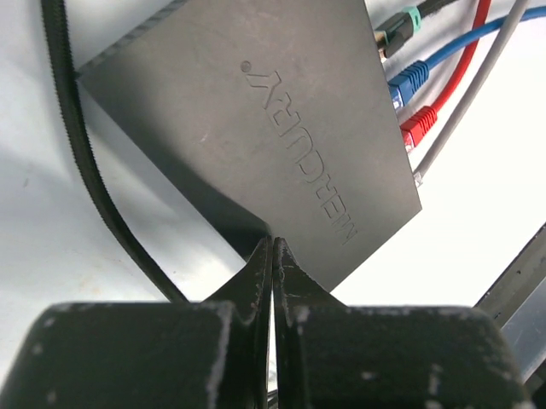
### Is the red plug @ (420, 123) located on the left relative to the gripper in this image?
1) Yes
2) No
2)

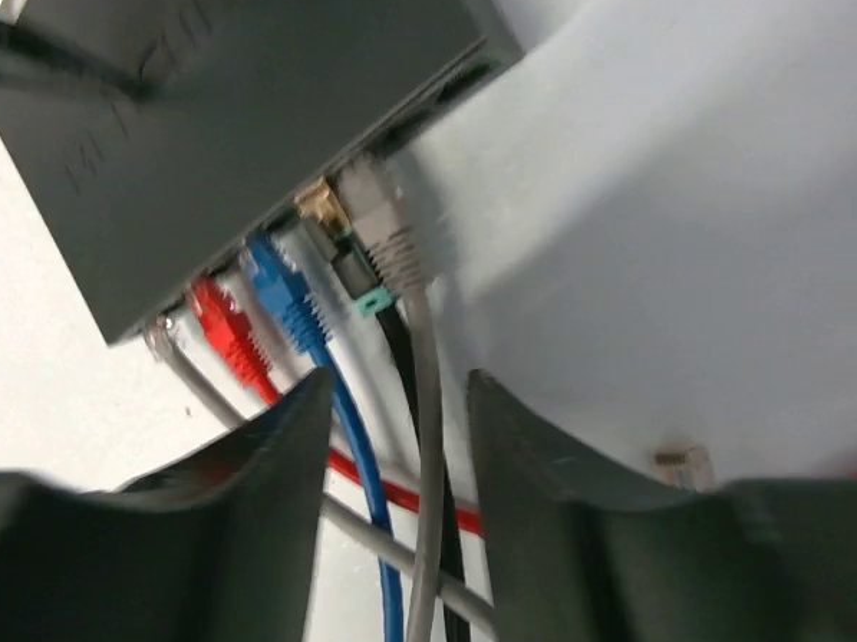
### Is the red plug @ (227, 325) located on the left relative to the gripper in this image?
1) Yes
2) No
1)

